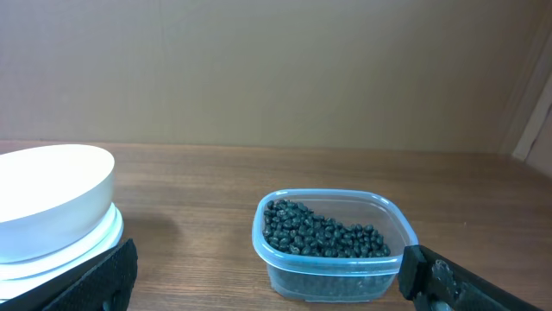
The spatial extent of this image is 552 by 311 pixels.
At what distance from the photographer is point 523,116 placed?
0.602m

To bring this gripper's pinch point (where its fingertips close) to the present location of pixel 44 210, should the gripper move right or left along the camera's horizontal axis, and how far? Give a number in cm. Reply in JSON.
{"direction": "left", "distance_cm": 20.3}

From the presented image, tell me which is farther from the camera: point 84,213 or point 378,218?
point 378,218

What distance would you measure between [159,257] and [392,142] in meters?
0.527

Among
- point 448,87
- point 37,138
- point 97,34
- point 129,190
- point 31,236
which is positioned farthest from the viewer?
point 37,138

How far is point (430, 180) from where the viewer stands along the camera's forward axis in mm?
523

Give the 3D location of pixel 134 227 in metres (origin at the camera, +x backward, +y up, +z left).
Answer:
(-0.382, -0.099, 0.190)

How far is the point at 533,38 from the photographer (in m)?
0.536

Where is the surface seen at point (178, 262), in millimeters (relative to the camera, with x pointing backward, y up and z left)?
(-330, -127, 112)

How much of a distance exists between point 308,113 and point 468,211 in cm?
33.8

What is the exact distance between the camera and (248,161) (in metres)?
0.569

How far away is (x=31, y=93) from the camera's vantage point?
59.2 centimetres

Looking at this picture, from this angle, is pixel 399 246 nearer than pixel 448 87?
Yes

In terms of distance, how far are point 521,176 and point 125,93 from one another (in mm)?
825

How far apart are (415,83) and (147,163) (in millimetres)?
567

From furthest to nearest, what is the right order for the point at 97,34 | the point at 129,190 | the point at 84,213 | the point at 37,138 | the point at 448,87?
the point at 37,138 → the point at 448,87 → the point at 97,34 → the point at 129,190 → the point at 84,213

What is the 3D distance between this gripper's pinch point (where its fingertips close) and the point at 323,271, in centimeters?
16.6

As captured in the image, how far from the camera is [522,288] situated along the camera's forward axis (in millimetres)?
312

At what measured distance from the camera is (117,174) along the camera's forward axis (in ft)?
1.664

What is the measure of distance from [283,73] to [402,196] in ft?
1.057

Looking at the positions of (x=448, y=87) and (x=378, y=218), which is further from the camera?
(x=448, y=87)

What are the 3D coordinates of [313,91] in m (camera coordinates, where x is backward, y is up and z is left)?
(-0.584, 0.133, -0.084)

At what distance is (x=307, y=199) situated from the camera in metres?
0.340

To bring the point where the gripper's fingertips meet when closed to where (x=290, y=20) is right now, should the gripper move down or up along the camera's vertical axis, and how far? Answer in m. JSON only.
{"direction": "up", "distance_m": 0.289}

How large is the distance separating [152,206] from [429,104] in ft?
1.893

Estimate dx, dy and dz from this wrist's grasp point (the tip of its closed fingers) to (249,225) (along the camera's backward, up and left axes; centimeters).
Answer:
(-29.8, -6.4, 3.3)

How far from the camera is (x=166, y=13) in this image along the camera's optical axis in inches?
20.55
